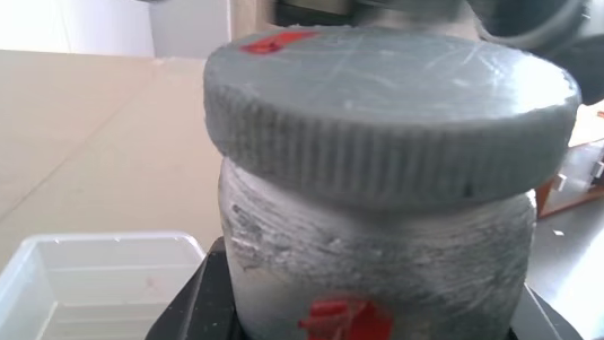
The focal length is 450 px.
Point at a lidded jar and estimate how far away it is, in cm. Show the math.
Location: (375, 313)
Edges: (227, 250), (527, 250)
Span in the image = 527 - 227 = 300 px
Real span: about 4.0 cm
Depth = focal length * real span / span in the image = 450 * 4.0 / 300 = 6.0 cm
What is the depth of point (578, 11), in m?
0.265
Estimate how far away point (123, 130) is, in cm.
48.1
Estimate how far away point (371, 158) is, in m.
0.051
